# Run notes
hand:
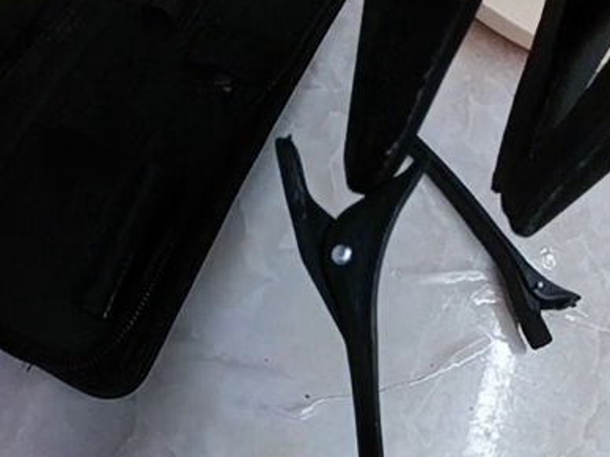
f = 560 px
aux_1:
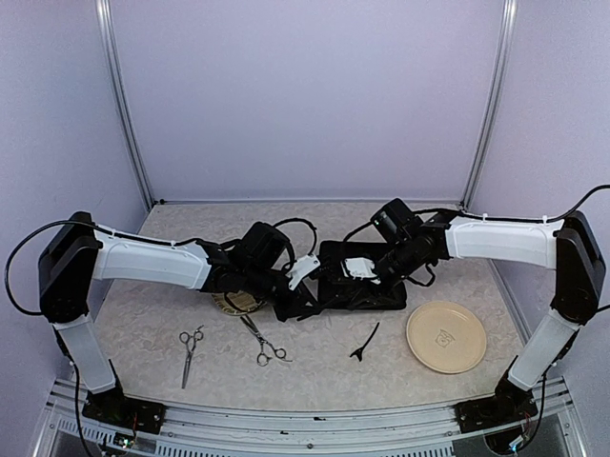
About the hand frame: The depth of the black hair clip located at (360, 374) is 3.4 in.
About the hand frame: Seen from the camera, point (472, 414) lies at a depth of 7.4 in.
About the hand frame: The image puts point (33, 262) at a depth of 7.0 in.
